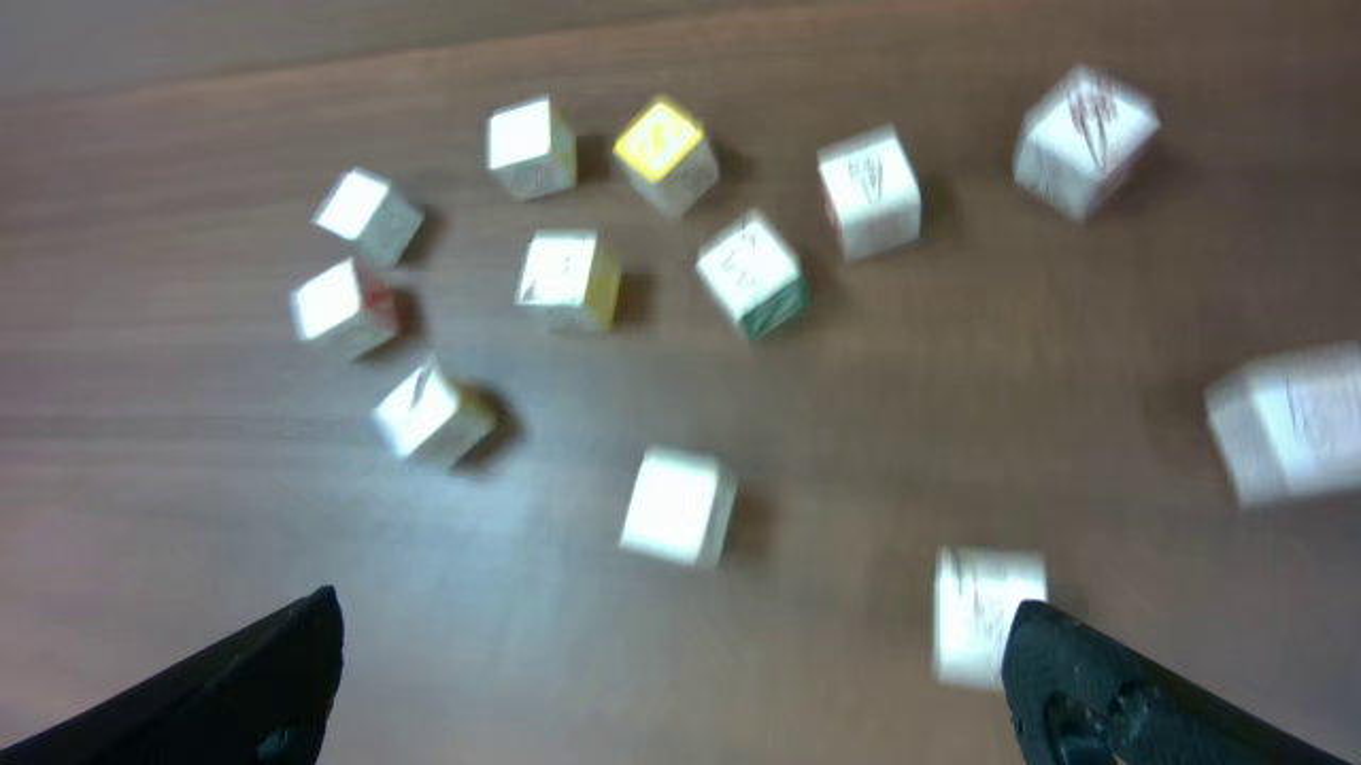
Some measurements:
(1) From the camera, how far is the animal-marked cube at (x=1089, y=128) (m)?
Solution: 0.235 metres
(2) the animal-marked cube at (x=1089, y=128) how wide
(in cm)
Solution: 3.9 centimetres
